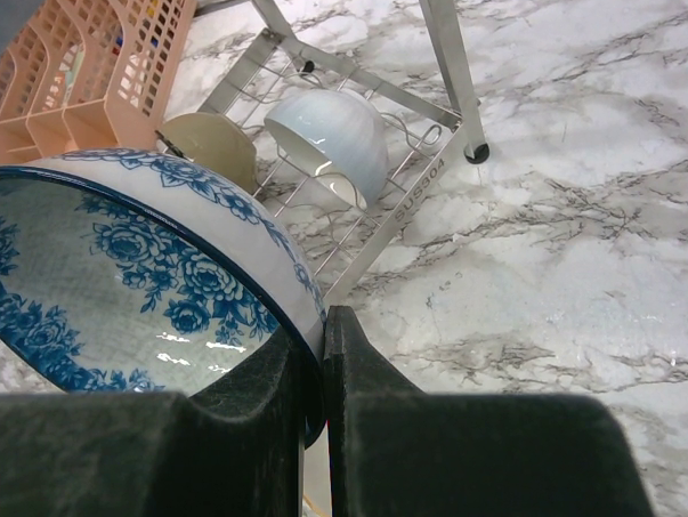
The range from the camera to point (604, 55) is 16.5 in.
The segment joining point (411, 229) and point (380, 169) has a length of 3.6 in.
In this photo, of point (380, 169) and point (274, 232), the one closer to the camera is point (274, 232).
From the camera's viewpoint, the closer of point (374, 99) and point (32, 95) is point (374, 99).
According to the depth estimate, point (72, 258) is 6.1 in from the camera.
